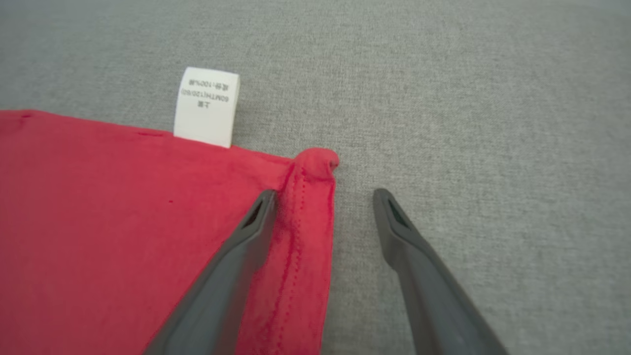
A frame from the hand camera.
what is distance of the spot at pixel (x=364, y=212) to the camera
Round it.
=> approx. 4 inches
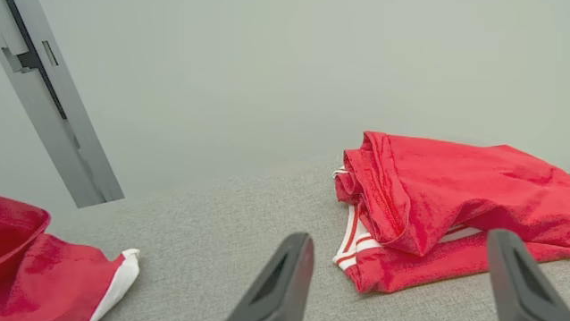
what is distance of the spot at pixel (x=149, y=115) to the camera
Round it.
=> approx. 30 inches
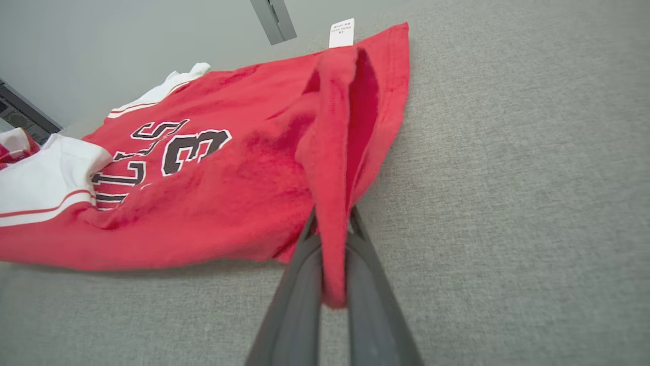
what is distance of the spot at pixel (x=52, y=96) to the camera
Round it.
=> approx. 33 inches
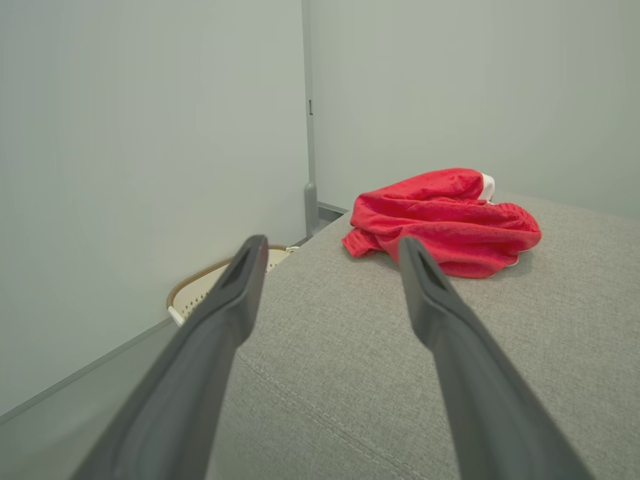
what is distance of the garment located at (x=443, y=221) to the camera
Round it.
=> approx. 13 inches
